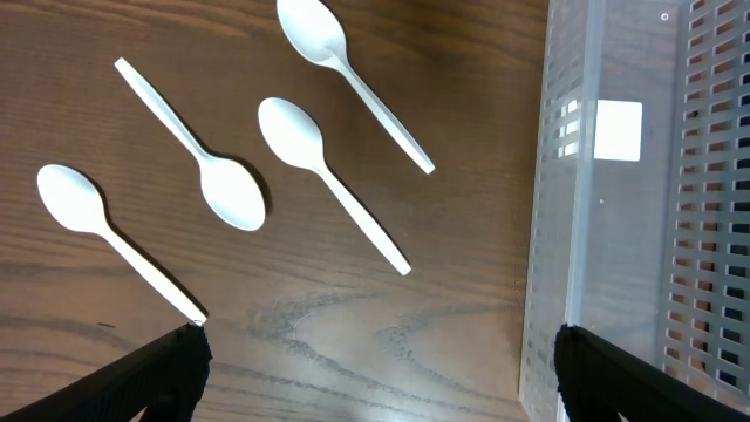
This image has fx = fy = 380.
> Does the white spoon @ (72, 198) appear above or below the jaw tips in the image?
Above.
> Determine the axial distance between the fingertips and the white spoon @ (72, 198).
19 cm.
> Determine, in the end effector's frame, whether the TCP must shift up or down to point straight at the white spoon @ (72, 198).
Down.
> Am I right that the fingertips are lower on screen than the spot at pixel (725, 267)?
Yes.
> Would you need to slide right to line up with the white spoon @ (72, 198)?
No.
